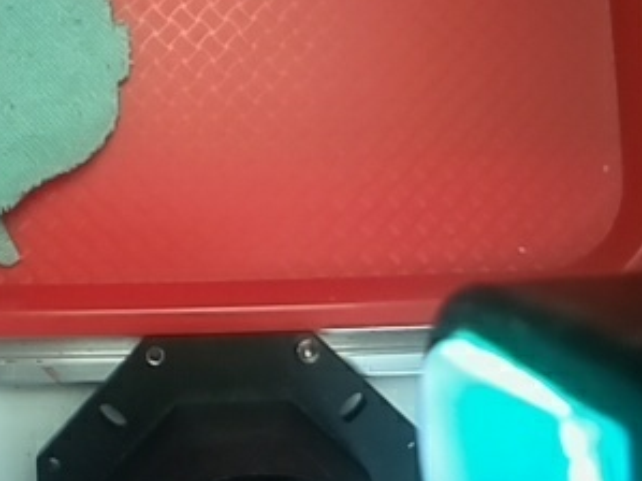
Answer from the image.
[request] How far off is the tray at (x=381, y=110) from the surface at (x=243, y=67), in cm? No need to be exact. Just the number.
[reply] 6
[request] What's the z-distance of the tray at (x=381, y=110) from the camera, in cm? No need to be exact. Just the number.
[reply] 31
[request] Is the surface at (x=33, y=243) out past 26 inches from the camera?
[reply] nope
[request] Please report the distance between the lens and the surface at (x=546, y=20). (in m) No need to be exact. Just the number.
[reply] 0.32
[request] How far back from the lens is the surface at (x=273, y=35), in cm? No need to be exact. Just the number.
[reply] 29
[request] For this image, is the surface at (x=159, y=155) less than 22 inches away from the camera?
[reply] yep
